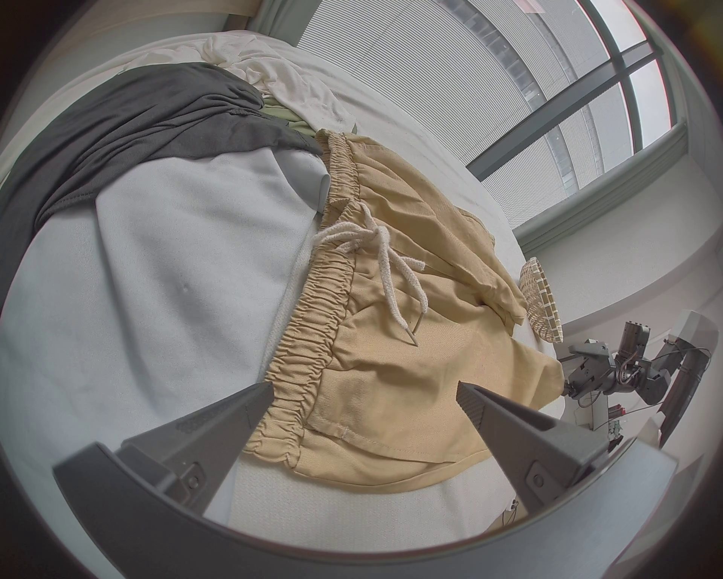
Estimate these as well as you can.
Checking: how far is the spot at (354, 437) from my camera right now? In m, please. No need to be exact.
0.10
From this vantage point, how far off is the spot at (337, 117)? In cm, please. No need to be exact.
23
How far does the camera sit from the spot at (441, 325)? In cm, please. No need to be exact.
19
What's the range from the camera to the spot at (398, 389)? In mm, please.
128
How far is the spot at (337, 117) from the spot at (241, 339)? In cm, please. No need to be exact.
32
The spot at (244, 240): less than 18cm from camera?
Yes.
